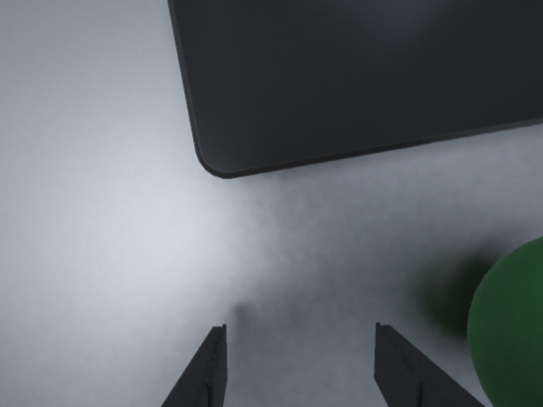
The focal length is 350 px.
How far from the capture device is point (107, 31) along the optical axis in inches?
4.36

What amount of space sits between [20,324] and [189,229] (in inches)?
2.35

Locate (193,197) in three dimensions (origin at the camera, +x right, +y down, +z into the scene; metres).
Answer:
(-0.025, -0.002, 0.113)

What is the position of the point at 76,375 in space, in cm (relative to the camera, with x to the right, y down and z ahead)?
(-6.2, 5.4, 10.9)

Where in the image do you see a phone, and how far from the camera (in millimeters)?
[371,57], 112 millimeters

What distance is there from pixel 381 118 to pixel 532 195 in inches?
2.59

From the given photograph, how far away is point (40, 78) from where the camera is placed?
108 mm

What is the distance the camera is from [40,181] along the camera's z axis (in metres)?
0.108

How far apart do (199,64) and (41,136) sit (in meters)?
0.055

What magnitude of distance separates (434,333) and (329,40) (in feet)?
0.347

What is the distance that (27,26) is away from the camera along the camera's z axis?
10.8 centimetres

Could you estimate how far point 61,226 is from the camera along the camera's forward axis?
10.9 cm

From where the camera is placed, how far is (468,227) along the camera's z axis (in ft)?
0.408

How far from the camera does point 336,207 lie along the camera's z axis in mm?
119

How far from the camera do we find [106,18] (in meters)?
0.111
